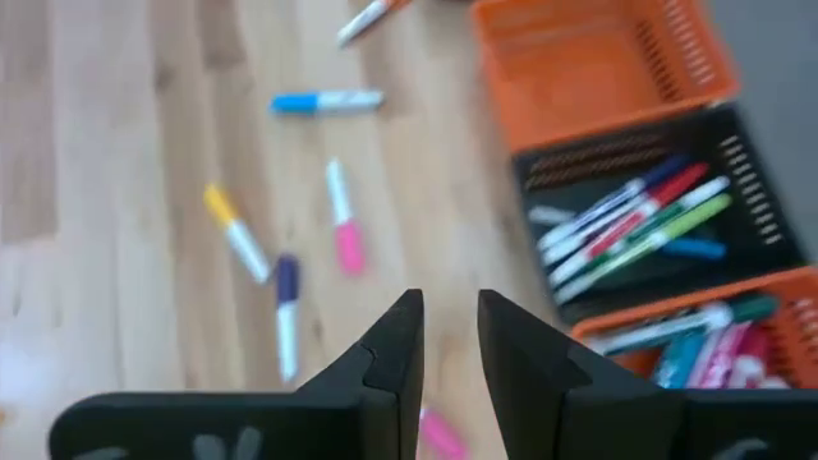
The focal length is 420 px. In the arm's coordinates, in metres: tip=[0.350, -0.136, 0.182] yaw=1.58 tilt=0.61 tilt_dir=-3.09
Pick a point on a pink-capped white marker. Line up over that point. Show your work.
Pink-capped white marker: at (348, 234)
Where the gripper would land: (432, 324)
Error right in the image ≈ -0.061 m
Error up in the image ≈ 0.065 m
Image right, in the arm's axes = (cos(yaw), sin(yaw)) = (cos(1.58), sin(1.58)) = (-0.009, 1.000)
Image up, in the arm's axes = (-sin(yaw), cos(yaw)) = (-1.000, -0.009)
Move = error right × image right + error up × image up = -0.061 × (-0.009, 1.000) + 0.065 × (-1.000, -0.009) = (-0.064, -0.062) m
Target = tip + move = (0.350, -0.136) + (-0.064, -0.062) = (0.286, -0.198) m
Distance to move = √((-0.064)² + (-0.062)²) = 0.089 m
Lined up before moving (within 0.02 m)? 0.089 ≥ 0.02, so no
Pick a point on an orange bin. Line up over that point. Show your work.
Orange bin: at (601, 64)
Where the gripper would land: (432, 324)
Error right in the image ≈ 0.137 m
Error up in the image ≈ 0.203 m
Image right, in the arm's axes = (cos(yaw), sin(yaw)) = (cos(1.58), sin(1.58)) = (-0.009, 1.000)
Image up, in the arm's axes = (-sin(yaw), cos(yaw)) = (-1.000, -0.009)
Move = error right × image right + error up × image up = 0.137 × (-0.009, 1.000) + 0.203 × (-1.000, -0.009) = (-0.204, 0.135) m
Target = tip + move = (0.350, -0.136) + (-0.204, 0.135) = (0.146, -0.001) m
Distance to move = √((-0.204)² + 0.135²) = 0.245 m
Lined up before moving (within 0.02 m)? 0.245 ≥ 0.02, so no
